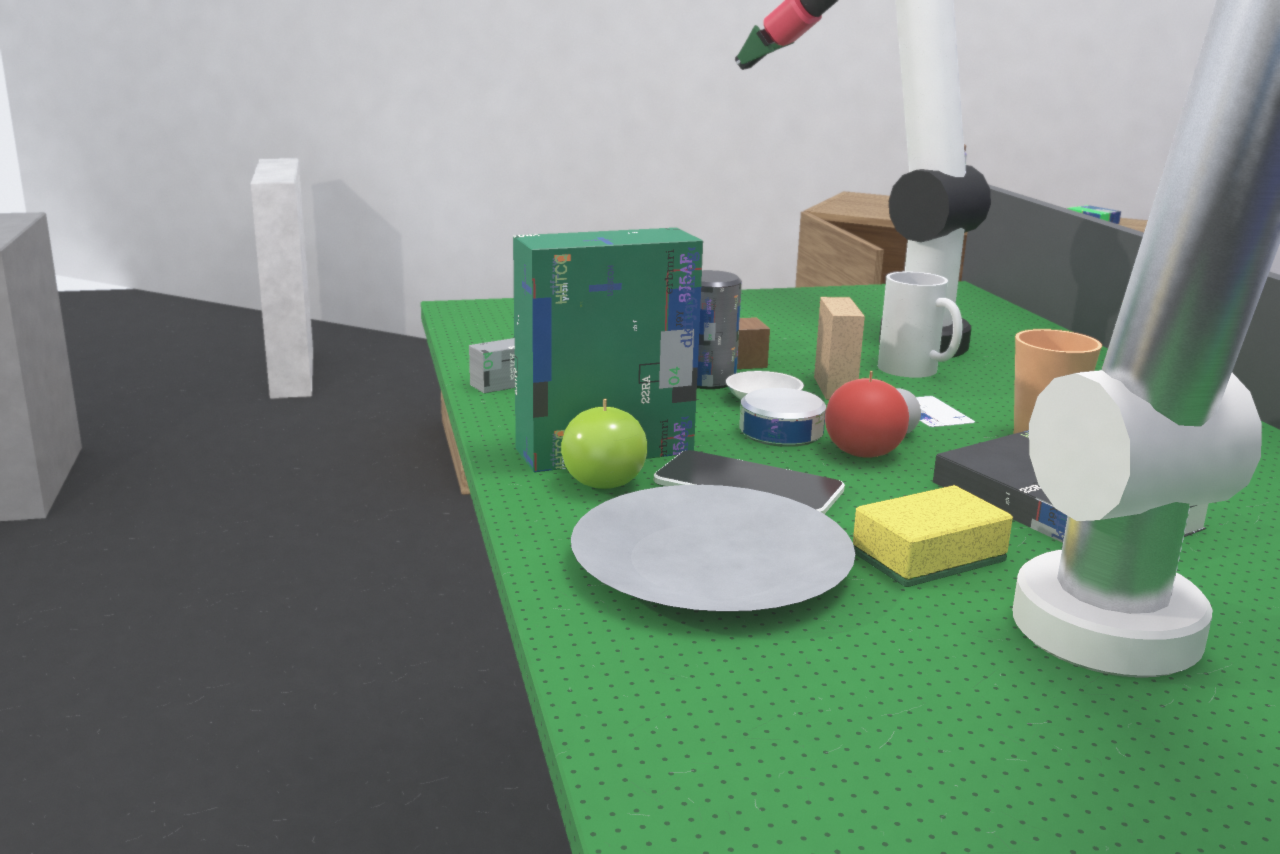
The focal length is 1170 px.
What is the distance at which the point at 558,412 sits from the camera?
1.063 meters

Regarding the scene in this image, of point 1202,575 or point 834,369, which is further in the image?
point 834,369

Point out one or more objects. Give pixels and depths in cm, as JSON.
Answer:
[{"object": "sponge", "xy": [931, 535], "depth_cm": 88.0}, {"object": "box", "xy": [606, 335], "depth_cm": 105.4}]

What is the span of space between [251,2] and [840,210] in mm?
2954

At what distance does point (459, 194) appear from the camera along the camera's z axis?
4.374 m

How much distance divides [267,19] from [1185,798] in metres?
4.576

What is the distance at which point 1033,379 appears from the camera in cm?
113.5

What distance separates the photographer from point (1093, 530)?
0.780 m

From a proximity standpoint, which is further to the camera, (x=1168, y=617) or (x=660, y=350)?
(x=660, y=350)

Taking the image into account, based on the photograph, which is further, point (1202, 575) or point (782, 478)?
point (782, 478)

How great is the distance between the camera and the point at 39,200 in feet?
17.584

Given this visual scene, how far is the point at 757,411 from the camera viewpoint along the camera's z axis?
1.149m

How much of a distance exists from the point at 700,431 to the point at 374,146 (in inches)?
142.50

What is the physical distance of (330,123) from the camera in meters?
4.528

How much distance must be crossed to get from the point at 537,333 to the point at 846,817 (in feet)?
1.740

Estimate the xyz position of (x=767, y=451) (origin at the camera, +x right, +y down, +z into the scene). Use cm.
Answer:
(12.4, 2.4, 113.9)

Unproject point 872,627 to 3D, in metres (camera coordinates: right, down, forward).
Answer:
(0.164, 0.141, 0.828)

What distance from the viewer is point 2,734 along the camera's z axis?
7.129ft
